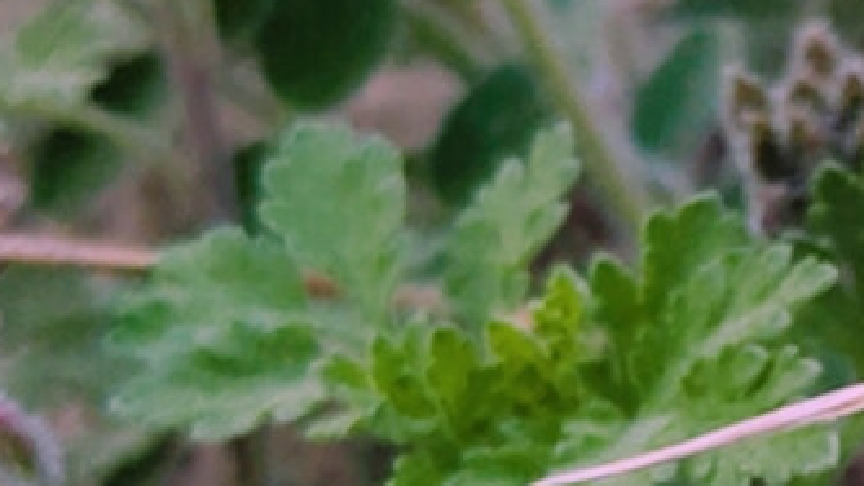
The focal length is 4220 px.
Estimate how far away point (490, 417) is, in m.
0.214
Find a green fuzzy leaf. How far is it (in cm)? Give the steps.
Position in the image: (596, 389)
Opposite edges: (391, 482), (826, 280)
Size in the image = √((826 - 391)² + (482 - 280)²) = 480 px
Actual size ≈ 2.4 cm
Distance from the camera = focal length × actual size / size in the image = 4220 × 2.4 / 480 = 21.1 cm
